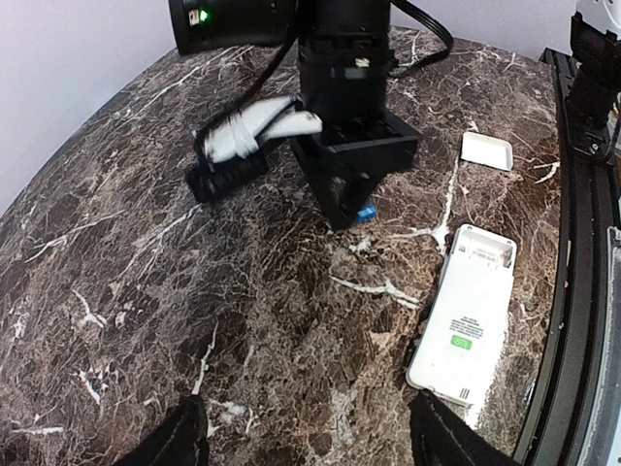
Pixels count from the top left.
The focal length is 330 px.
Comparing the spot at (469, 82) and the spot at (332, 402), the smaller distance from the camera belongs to the spot at (332, 402).
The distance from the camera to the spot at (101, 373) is 23.7 cm.
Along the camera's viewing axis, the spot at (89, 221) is 34.2 cm out.
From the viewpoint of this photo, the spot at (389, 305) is 23.9 cm away.
